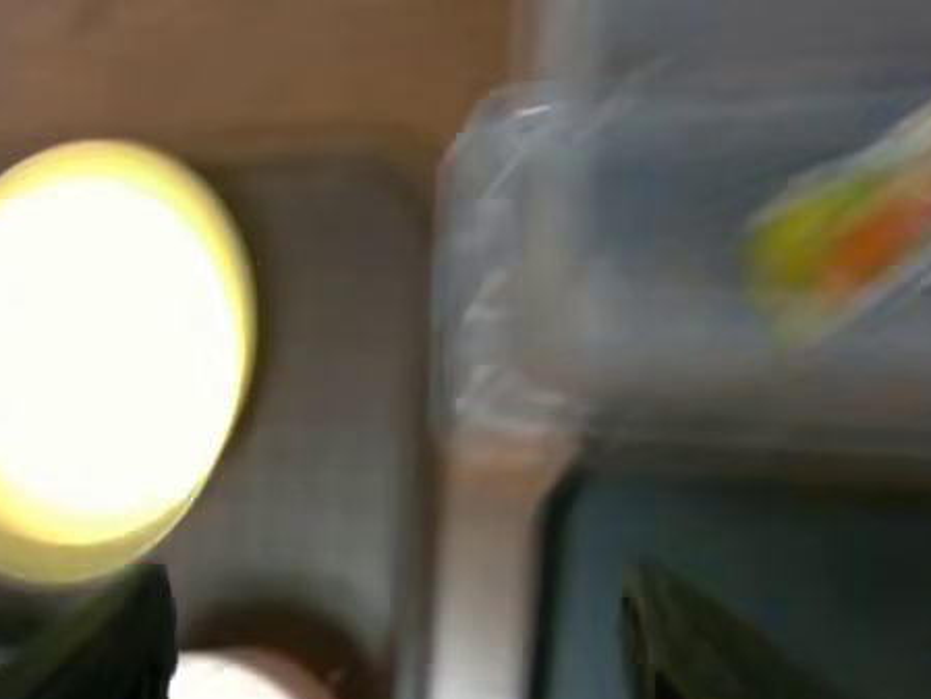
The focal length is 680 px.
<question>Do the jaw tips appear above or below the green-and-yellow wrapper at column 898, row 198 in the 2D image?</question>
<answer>below</answer>
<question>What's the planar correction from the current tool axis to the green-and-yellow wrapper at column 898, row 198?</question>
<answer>right 17.5cm and up 3.0cm</answer>
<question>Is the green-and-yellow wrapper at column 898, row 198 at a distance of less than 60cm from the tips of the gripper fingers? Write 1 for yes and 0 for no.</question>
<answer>1</answer>
